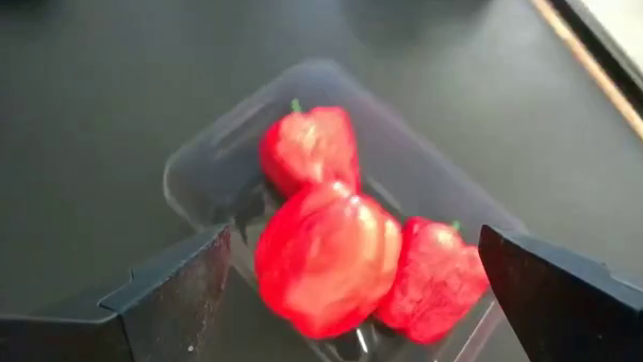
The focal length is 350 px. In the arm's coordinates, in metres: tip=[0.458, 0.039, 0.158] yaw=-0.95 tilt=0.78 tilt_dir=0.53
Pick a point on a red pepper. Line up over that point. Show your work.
Red pepper: at (329, 244)
Going straight down, the gripper lands at: (342, 277)
Gap right in the image ≈ -0.008 m
Gap up in the image ≈ 0.015 m
Image right, in the arm's axes = (cos(yaw), sin(yaw)) = (cos(-0.95), sin(-0.95)) = (0.582, -0.813)
Image up, in the arm's axes = (-sin(yaw), cos(yaw)) = (0.813, 0.582)
Move = gap right · image right + gap up · image up = -0.008 · (0.582, -0.813) + 0.015 · (0.813, 0.582) = (0.008, 0.015) m
Target = tip + move = (0.458, 0.039) + (0.008, 0.015) = (0.466, 0.054) m
Length of the move = √(0.008² + 0.015²) = 0.017 m
Already lined up (within 0.02 m)? 0.017 < 0.02, so yes
